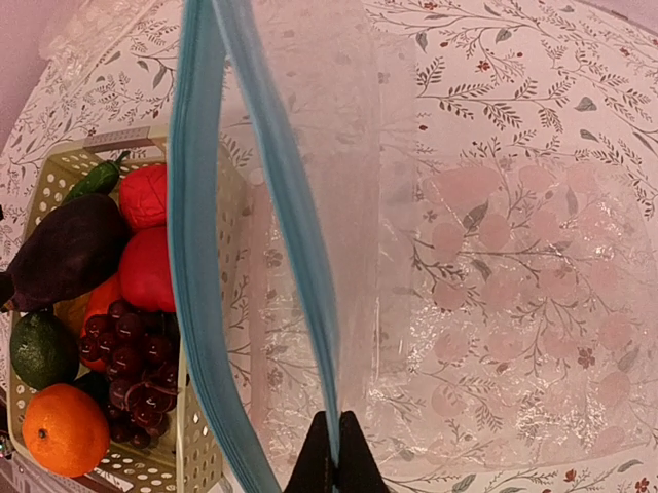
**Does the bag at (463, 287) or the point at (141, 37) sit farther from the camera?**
the point at (141, 37)

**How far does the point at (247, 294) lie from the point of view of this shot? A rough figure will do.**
280 millimetres

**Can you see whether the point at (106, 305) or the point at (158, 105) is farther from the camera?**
the point at (158, 105)

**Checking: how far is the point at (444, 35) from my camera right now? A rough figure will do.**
317 millimetres

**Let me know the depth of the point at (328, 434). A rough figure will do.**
77 millimetres

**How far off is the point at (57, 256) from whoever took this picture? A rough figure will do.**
208 millimetres

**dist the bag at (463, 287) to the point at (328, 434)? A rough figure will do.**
208 millimetres

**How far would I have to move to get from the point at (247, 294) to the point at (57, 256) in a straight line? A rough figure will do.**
158 millimetres

